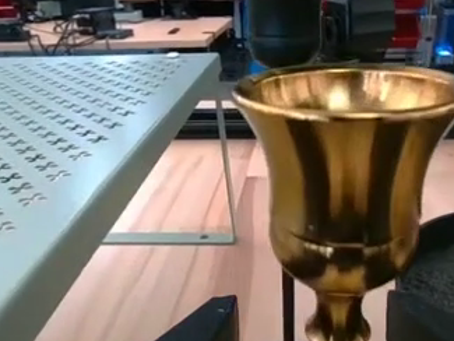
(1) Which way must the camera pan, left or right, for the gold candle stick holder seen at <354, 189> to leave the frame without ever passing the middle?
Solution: Left.
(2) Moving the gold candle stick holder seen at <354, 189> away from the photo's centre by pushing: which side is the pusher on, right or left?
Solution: Left.
